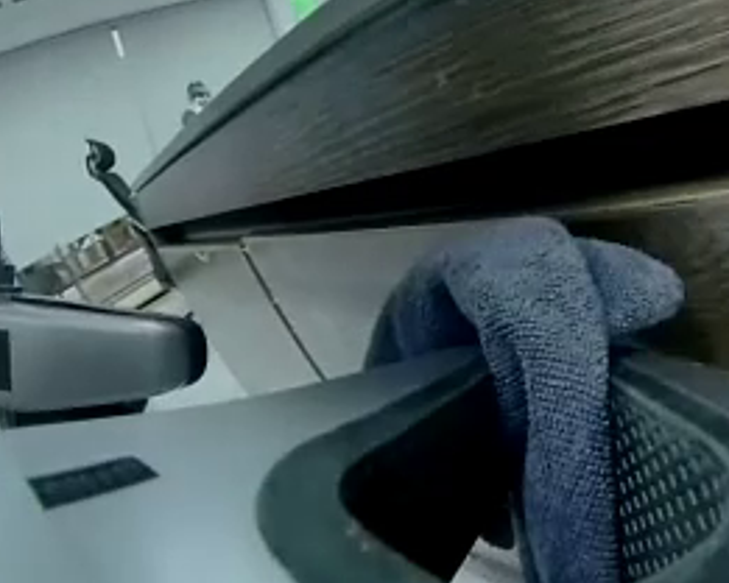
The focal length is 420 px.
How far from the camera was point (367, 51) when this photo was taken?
0.13m

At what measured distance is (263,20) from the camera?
4.39m

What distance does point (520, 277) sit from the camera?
9.6cm

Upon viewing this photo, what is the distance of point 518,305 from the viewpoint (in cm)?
9.3

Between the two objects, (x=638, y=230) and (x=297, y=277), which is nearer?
(x=638, y=230)

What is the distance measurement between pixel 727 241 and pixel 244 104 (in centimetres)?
22.4

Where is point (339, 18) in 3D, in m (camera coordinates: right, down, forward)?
(-0.015, -0.088, 0.127)

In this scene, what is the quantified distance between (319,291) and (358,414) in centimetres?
20.9

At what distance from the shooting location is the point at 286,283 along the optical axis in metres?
0.33

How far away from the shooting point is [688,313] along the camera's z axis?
0.332ft

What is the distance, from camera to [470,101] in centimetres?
11.0

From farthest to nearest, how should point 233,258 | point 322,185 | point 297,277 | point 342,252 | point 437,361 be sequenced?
point 233,258 > point 297,277 > point 342,252 > point 322,185 > point 437,361

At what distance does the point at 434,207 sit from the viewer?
16.7 centimetres

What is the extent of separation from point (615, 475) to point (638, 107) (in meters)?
0.09

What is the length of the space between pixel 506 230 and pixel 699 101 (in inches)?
2.32

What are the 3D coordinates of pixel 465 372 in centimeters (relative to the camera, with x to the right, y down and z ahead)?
(2.2, 1.9, 9.9)

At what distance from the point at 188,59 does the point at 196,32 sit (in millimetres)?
325

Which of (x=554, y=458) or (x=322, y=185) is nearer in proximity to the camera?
(x=554, y=458)

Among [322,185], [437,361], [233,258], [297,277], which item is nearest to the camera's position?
[437,361]

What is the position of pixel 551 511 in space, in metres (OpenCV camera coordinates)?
(0.041, 0.058, 0.101)

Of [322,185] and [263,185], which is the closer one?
[322,185]

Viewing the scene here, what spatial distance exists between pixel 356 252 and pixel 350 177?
51 mm

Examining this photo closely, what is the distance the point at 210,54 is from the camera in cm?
424.3
